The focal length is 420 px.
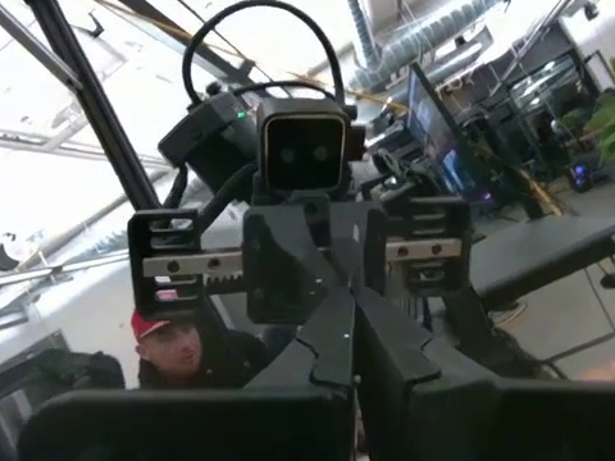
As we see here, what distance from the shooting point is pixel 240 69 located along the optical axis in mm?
2628

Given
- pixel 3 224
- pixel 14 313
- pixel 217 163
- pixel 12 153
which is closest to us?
pixel 217 163

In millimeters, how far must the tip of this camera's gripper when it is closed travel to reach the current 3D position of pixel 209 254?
120

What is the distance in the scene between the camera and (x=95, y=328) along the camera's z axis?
14.051ft

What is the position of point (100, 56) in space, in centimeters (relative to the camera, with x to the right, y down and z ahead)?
(-146.2, -122.9, 295.1)

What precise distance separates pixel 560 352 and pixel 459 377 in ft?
9.71

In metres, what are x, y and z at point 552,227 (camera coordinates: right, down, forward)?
(0.672, -0.009, 1.122)

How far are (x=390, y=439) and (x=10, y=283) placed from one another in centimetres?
494.1

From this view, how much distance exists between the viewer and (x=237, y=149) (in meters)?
0.28

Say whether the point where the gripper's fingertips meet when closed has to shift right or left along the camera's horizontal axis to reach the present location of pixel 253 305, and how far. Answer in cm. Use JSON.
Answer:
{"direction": "left", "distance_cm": 3.9}

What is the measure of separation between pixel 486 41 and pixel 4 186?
5.31 meters

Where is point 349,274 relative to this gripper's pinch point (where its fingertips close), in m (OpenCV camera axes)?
(0.005, -0.002, 0.057)

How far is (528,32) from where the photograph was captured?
4.99 meters

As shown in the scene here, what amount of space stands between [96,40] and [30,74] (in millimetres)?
527

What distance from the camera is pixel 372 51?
4407 mm

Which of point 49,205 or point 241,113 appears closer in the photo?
point 241,113

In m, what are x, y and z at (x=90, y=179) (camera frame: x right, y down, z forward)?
(-2.111, -0.493, 4.062)

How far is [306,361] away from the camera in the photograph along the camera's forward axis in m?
0.07

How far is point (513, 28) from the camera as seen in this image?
4.96 meters

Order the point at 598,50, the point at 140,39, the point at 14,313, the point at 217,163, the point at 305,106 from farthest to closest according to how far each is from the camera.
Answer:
the point at 598,50, the point at 14,313, the point at 140,39, the point at 217,163, the point at 305,106

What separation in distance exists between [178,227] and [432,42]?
16.474ft

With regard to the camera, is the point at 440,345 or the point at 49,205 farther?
the point at 49,205

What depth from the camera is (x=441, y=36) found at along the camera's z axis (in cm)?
456.6

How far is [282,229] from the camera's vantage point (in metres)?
0.20

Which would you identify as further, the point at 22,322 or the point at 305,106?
the point at 22,322

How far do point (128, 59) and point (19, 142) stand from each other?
106.5 centimetres

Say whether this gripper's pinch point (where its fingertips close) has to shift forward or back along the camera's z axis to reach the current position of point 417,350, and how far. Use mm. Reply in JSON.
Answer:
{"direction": "back", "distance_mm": 39}
